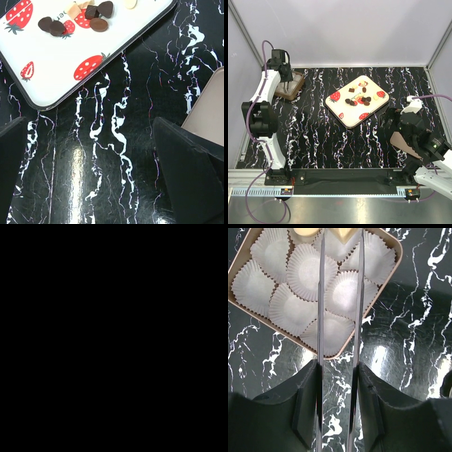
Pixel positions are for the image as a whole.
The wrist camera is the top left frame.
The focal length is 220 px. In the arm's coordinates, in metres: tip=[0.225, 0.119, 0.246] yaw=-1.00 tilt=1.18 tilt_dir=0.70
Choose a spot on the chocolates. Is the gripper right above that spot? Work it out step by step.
Chocolates: at (78, 10)
Going straight down, the gripper lands at: (136, 145)
Gap right in the image ≈ -0.097 m
Gap up in the image ≈ 0.274 m
Image right, in the arm's axes = (cos(yaw), sin(yaw)) = (cos(-1.00), sin(-1.00)) = (0.540, -0.841)
Image up, in the arm's axes = (-sin(yaw), cos(yaw)) = (0.841, 0.540)
Move = gap right * image right + gap up * image up = -0.097 * (0.540, -0.841) + 0.274 * (0.841, 0.540) = (0.178, 0.230) m
Target = tip + move = (0.225, 0.119) + (0.178, 0.230) = (0.403, 0.349) m
Length of the move = sqrt(0.178^2 + 0.230^2) = 0.291 m
Lined up (within 0.02 m)? 0.291 >= 0.02, so no
